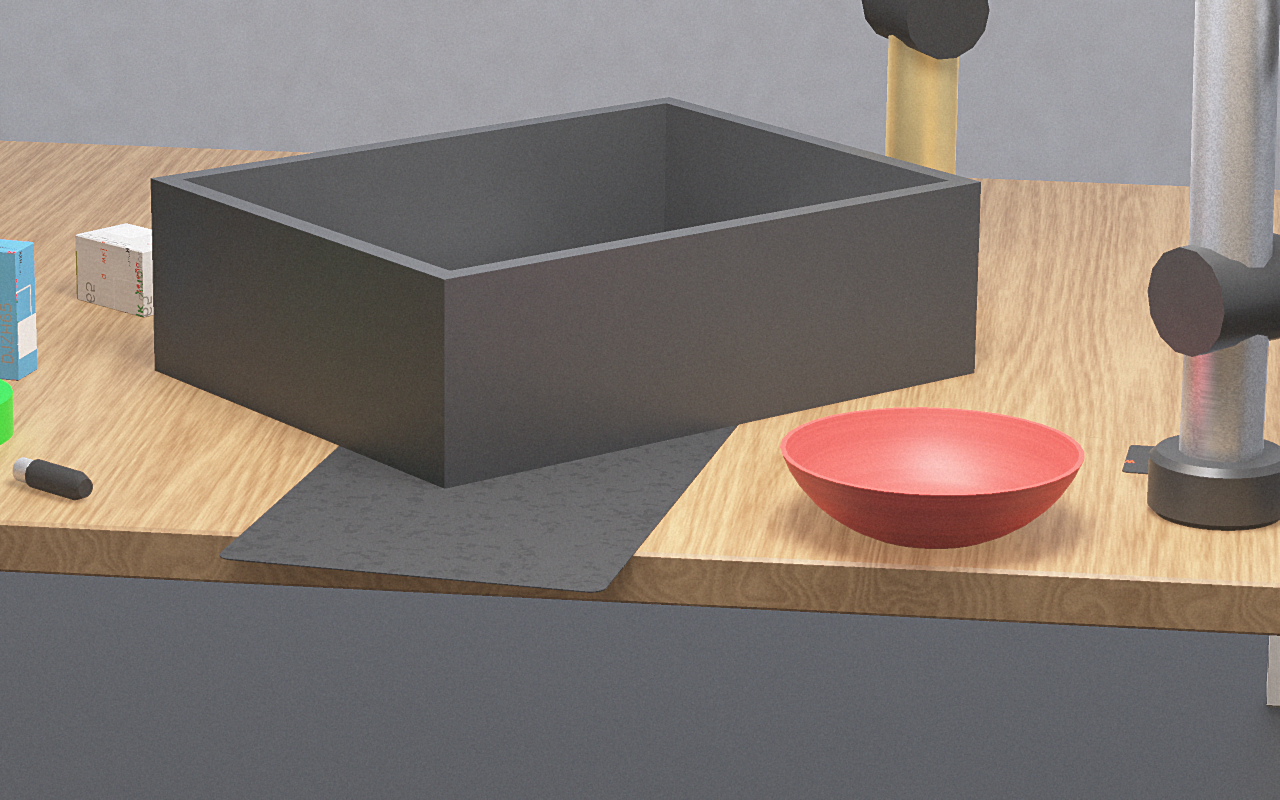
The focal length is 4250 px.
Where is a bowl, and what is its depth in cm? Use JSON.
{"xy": [931, 466], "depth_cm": 235.9}
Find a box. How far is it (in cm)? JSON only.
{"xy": [116, 269], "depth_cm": 271.5}
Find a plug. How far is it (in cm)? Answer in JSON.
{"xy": [53, 478], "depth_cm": 233.5}
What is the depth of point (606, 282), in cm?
240.1
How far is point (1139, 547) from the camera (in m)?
2.277
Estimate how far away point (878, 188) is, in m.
2.623
